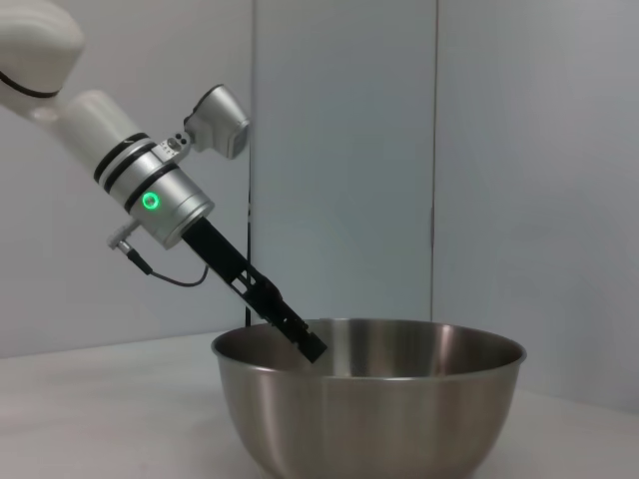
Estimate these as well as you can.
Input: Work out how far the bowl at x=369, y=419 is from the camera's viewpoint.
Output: 33.0 cm.
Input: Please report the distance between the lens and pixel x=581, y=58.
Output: 61.8 cm.
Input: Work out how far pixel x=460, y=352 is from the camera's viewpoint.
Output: 47.6 cm.
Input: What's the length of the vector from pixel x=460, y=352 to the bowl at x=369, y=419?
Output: 16.7 cm.
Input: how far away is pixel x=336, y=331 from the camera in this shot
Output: 52.6 cm.
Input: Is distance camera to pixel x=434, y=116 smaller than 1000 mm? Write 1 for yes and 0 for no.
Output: 1
